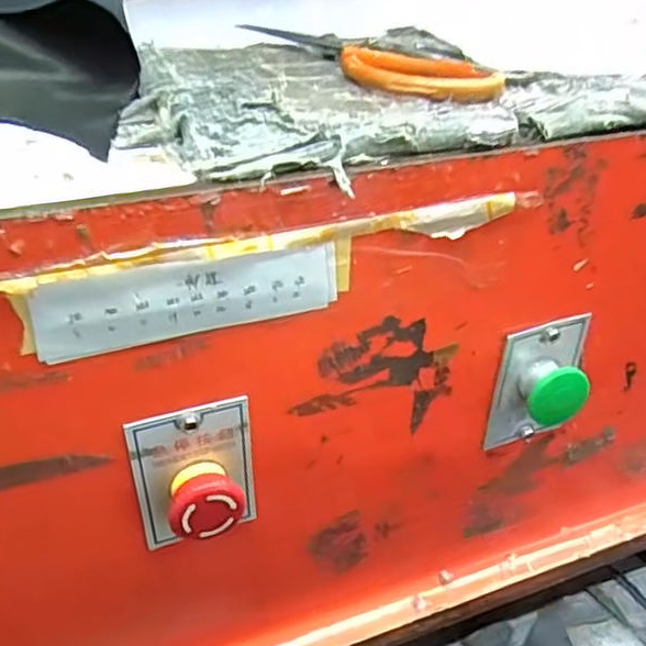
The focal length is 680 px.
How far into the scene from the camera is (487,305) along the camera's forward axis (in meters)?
0.367

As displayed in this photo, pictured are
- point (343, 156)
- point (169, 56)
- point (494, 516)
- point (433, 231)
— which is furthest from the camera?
point (494, 516)

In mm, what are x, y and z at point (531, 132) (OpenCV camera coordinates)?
(100, -92, 329)

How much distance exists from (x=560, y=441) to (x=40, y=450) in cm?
33.2

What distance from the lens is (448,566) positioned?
49.9 centimetres

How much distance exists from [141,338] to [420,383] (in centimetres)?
16.1

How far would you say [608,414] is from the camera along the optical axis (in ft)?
1.546

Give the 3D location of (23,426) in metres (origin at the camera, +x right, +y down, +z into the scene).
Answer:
(-0.132, 0.046, 0.302)

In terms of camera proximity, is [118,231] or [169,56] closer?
[118,231]

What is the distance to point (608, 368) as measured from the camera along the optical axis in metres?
0.443

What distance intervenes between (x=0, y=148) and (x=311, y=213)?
0.152 meters

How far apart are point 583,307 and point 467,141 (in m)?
0.141

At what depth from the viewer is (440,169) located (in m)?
0.309

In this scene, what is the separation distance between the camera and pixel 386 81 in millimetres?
343

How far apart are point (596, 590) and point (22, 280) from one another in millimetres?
508

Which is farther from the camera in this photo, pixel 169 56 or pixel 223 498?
pixel 169 56

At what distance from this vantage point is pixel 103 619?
0.415 m

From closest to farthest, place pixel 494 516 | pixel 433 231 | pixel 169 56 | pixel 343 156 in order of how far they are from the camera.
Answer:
pixel 343 156
pixel 433 231
pixel 169 56
pixel 494 516

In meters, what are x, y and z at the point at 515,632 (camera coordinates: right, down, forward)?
(0.145, 0.232, 0.513)

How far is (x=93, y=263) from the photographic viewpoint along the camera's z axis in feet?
0.880

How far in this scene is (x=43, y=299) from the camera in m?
0.270

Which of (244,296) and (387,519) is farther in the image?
(387,519)

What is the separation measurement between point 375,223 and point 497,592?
32.9cm
